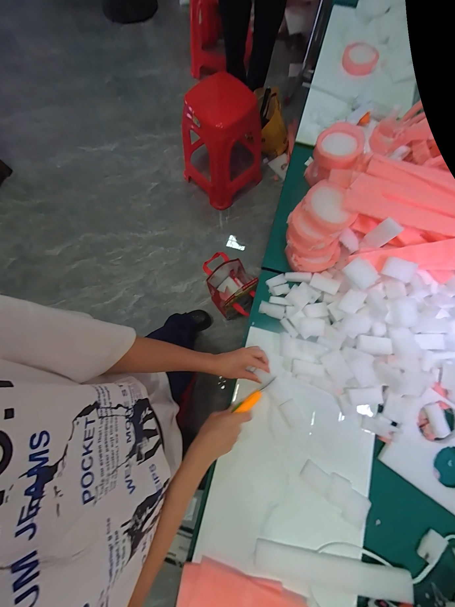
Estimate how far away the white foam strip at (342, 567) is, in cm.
41.6
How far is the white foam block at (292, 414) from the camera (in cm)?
49.1
